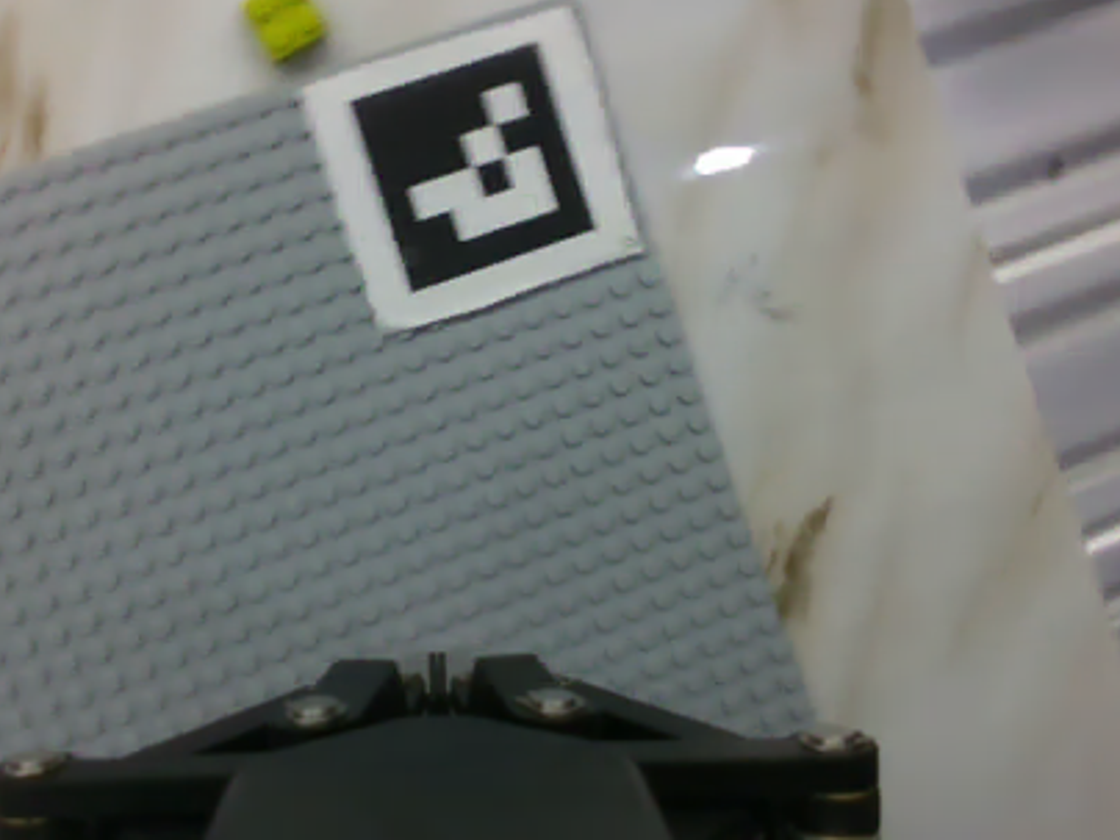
- Which half, top or bottom, does the baseplate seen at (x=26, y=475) occupy after the frame is given a three-quarter turn anticlockwise?
- Top
- If the baseplate were shoved to the left across the picture, would it head toward the middle or the edge?
- The edge
